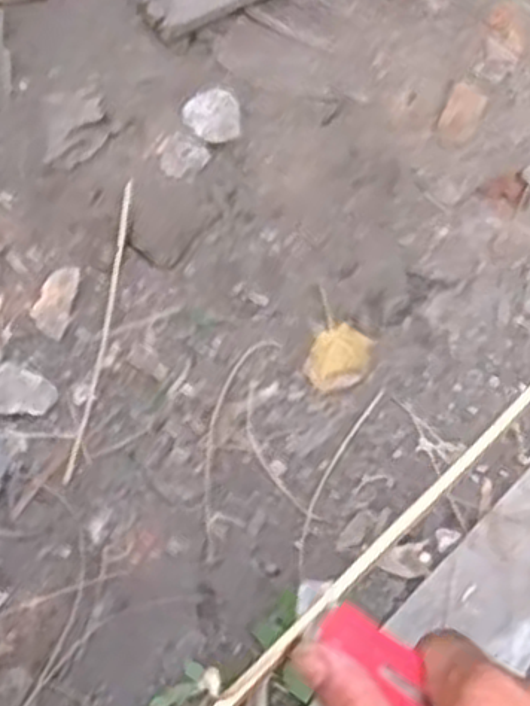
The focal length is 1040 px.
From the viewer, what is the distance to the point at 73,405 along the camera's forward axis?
3.248 feet

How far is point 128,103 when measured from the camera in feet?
3.694

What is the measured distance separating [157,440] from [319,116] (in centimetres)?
39.6

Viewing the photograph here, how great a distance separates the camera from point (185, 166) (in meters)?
1.090

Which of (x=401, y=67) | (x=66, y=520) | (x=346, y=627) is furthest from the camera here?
(x=401, y=67)

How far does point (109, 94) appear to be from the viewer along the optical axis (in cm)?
112.8

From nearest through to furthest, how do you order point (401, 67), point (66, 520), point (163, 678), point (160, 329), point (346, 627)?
point (346, 627)
point (163, 678)
point (66, 520)
point (160, 329)
point (401, 67)

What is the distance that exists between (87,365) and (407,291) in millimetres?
322

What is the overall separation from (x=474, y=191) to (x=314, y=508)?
384 mm

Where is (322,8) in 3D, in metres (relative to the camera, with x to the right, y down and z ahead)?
(0.063, -0.381, 1.177)

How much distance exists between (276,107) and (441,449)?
0.413 meters

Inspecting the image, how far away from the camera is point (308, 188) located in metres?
1.085

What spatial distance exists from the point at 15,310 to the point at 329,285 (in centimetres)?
31.5

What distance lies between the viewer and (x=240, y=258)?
106.5 cm

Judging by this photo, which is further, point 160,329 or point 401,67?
point 401,67

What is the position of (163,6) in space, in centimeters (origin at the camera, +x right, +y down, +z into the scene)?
(-11.0, -37.1, 114.0)

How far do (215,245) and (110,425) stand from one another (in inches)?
8.72

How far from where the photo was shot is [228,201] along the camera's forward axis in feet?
3.551

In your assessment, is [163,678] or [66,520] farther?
[66,520]

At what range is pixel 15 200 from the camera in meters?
1.084

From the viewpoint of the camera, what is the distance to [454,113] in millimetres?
1116

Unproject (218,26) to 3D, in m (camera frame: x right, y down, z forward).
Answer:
(-0.051, -0.355, 1.157)
